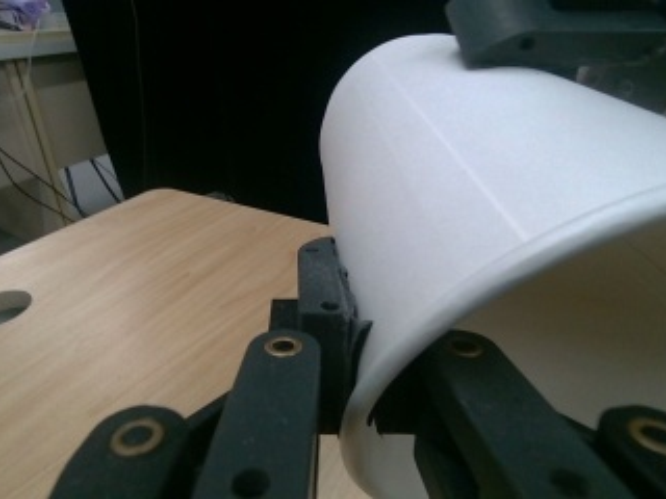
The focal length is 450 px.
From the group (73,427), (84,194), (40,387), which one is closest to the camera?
(73,427)

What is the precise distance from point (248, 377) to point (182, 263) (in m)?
0.347

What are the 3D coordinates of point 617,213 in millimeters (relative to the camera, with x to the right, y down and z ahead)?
(34, -4, 57)

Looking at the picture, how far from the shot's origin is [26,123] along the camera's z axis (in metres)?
1.263

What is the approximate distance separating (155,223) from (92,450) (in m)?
0.437

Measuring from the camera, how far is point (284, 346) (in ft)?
0.242

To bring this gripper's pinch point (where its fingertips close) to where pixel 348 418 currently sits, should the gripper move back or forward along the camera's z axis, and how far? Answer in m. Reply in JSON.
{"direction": "back", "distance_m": 0.035}

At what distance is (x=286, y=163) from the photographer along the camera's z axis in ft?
4.341

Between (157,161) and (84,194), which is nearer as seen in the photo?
(157,161)

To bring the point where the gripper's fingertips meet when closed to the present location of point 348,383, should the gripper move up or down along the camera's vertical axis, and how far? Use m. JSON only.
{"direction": "down", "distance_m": 0.017}

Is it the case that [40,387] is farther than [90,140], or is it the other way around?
[90,140]

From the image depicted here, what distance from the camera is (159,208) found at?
489 mm

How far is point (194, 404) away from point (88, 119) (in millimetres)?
1490

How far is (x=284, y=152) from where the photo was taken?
1.307m

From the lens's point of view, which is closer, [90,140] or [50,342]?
[50,342]

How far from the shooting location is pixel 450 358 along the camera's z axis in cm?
7.1

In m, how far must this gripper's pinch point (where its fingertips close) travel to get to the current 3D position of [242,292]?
0.253

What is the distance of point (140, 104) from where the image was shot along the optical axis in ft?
4.158

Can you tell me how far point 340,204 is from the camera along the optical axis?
12.0 cm

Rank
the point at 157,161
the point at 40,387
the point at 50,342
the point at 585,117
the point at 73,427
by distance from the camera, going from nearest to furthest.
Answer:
the point at 585,117 → the point at 73,427 → the point at 40,387 → the point at 50,342 → the point at 157,161

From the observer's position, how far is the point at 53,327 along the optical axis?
311 millimetres

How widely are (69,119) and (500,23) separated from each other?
160.5 cm

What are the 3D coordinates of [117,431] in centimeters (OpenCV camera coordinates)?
(-2.8, 2.4, 5.6)

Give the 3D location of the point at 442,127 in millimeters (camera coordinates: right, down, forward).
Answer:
(20, -23, 87)

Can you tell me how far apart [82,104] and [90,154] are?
0.552ft

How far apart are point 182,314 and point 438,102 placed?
280 mm

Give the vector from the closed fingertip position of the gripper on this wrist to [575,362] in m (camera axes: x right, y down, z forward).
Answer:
(0.075, 0.029, 0.036)
